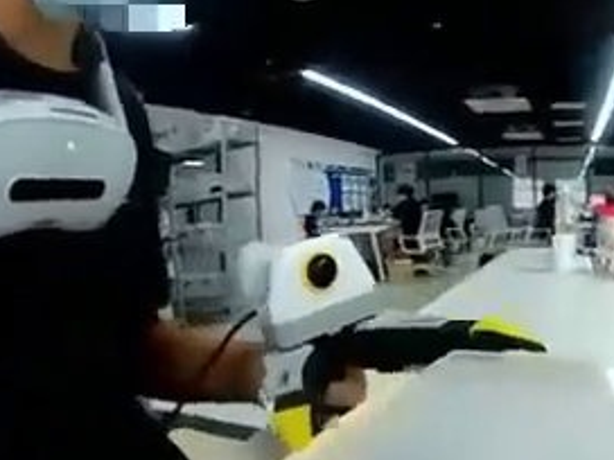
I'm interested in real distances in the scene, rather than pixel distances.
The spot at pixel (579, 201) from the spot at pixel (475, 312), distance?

Just about 790 mm.

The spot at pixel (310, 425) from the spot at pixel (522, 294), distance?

Just about 703 mm.

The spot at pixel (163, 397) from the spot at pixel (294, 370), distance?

Just about 203 mm.

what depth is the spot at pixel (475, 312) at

I'd say 697 mm.

